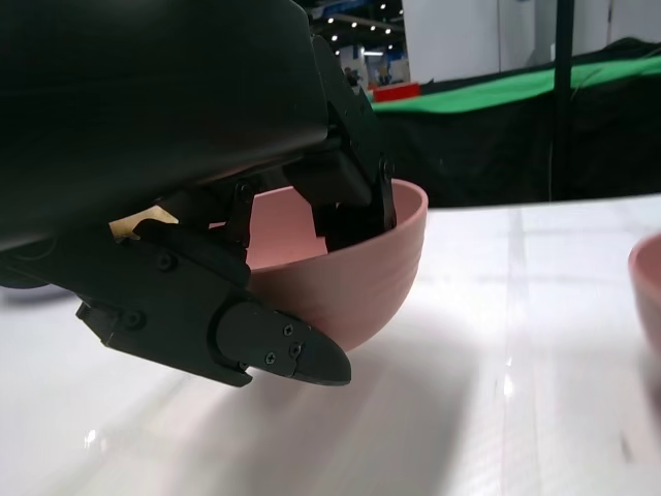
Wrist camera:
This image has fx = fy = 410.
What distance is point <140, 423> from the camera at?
Around 8 inches
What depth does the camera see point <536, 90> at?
Around 29 inches
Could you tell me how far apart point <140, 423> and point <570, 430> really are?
Around 8 inches
